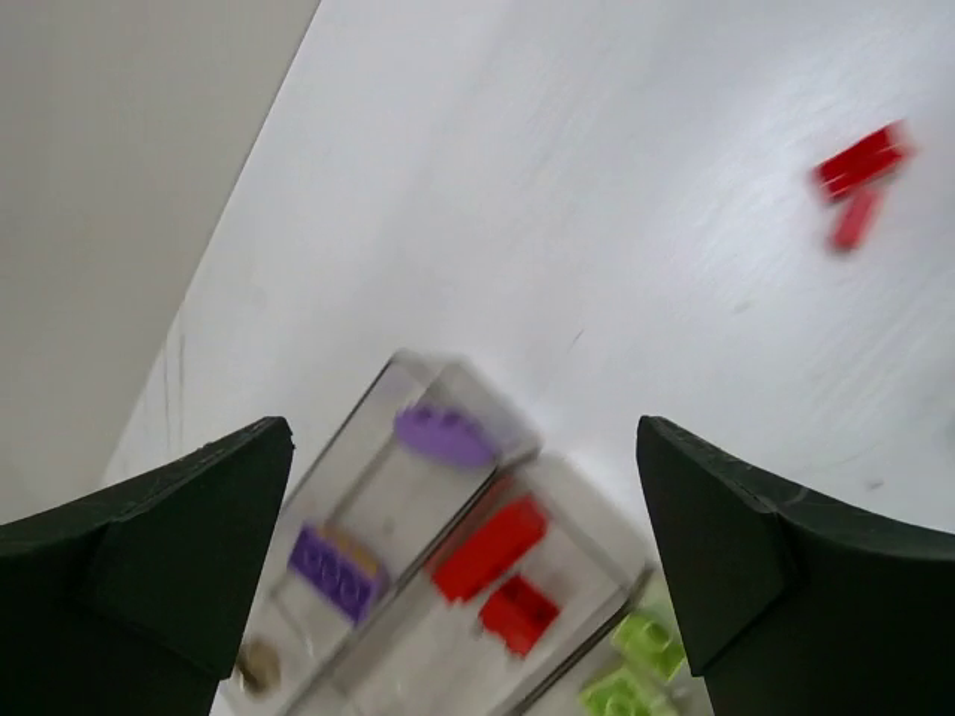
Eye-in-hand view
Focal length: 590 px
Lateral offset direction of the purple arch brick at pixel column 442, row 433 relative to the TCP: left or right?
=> Pretty sure it's left.
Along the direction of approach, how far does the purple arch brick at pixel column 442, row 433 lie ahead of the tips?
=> Something like 3.3 inches.
